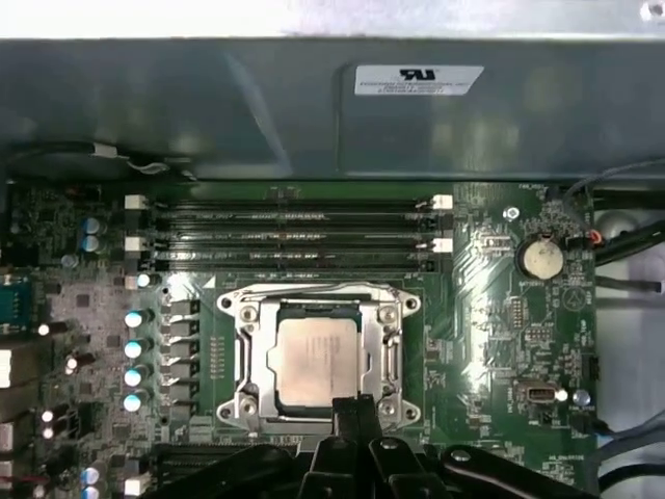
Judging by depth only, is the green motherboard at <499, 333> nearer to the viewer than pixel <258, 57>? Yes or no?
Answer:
No.
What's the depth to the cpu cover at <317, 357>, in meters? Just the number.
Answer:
0.202
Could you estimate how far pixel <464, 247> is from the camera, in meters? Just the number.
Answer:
0.212
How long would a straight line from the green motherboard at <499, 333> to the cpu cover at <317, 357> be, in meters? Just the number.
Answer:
0.094
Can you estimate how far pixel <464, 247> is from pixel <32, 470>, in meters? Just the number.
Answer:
0.246
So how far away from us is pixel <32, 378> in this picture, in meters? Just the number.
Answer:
0.199
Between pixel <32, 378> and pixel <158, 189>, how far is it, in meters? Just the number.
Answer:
0.110
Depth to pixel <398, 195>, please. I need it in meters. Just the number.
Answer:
0.211
